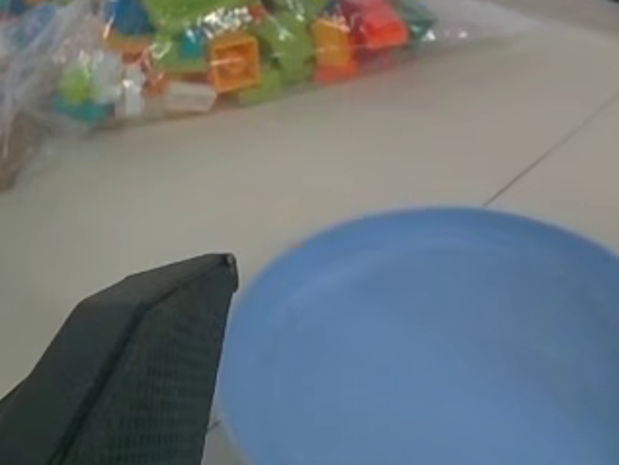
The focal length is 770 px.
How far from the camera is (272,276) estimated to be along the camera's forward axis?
1.164ft

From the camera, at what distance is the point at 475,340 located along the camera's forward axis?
33.8cm

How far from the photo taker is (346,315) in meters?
0.355

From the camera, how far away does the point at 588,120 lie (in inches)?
20.81

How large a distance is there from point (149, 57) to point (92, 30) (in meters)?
0.040

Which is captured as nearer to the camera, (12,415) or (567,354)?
(12,415)

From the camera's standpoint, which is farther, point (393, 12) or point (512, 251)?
point (393, 12)

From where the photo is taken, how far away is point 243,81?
54.5 cm

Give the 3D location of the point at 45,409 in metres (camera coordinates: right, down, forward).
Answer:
(-0.022, 0.015, 0.068)

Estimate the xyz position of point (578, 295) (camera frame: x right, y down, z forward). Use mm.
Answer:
(123, 29, 340)

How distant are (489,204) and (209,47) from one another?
21.0 centimetres

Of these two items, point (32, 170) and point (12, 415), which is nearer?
point (12, 415)

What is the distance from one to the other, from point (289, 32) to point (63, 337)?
0.483 m

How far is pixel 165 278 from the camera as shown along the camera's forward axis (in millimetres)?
94

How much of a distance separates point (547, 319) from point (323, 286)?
10.6 centimetres

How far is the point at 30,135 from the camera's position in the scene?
517mm

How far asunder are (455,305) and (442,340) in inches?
0.93

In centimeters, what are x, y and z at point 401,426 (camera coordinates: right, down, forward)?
(3.6, 7.6, 30.0)

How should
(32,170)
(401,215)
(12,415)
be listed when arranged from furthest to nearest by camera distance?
(32,170)
(401,215)
(12,415)

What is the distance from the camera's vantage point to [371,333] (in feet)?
1.137

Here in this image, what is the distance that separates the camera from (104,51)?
1.652 ft

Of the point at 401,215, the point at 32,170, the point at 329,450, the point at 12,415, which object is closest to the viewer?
the point at 12,415

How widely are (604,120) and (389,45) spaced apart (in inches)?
6.64
